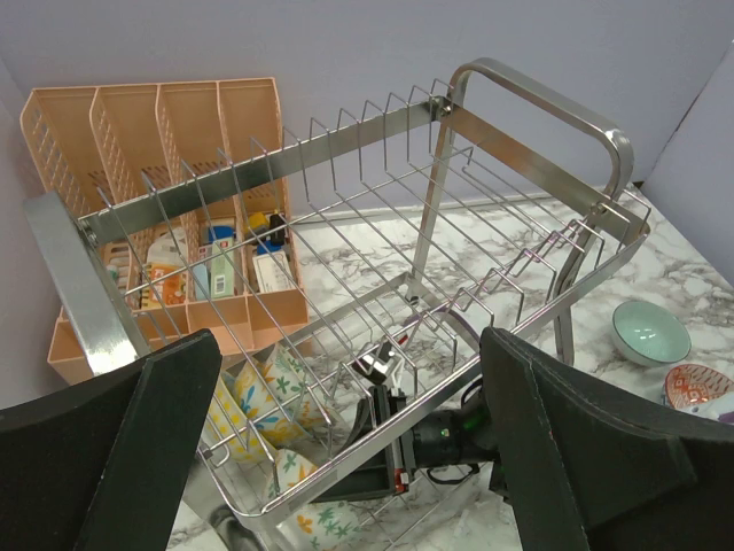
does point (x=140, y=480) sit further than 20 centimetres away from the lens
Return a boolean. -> false
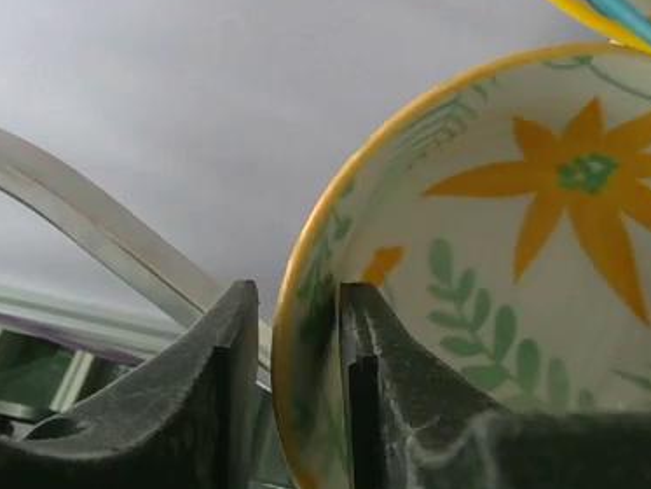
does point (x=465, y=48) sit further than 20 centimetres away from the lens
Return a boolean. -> true
